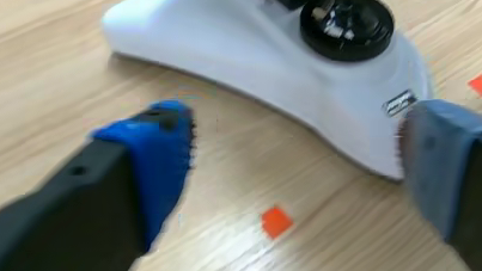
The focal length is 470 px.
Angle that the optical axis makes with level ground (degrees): 54°
